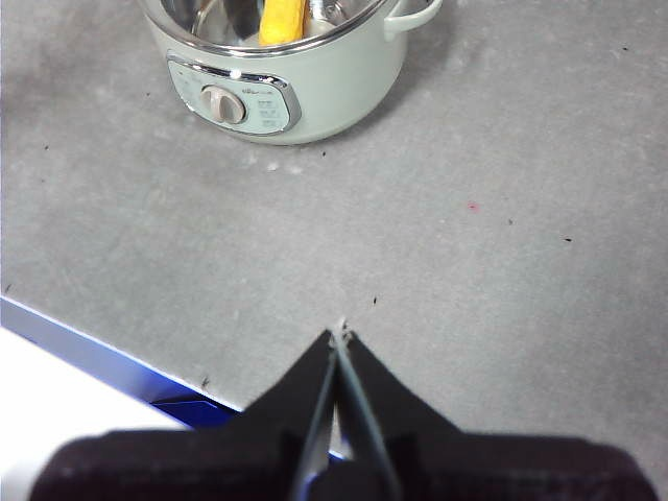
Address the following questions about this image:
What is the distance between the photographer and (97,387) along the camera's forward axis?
40.8 centimetres

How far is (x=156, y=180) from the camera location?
48.1 centimetres

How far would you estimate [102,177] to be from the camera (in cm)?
48.5

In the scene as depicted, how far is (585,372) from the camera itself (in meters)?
0.39

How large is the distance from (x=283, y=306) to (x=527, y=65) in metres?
0.37

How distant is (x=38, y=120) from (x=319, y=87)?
1.102ft

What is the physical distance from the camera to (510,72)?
0.51 metres

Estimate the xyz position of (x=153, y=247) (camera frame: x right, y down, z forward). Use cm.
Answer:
(-18.1, -0.1, 45.2)

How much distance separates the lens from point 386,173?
47.0 cm

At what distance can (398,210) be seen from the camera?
0.45 m

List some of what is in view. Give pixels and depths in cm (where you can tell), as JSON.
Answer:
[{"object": "blue strip", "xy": [115, 364]}, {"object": "pot", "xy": [302, 89], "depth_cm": 39.5}]

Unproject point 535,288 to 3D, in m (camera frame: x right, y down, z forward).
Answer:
(0.171, 0.035, 0.417)

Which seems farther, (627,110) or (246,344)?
(627,110)

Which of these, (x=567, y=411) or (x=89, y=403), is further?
(x=89, y=403)

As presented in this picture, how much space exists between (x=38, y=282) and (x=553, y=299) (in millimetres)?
471

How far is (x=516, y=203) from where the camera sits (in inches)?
17.67

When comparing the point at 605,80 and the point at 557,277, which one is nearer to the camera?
the point at 557,277
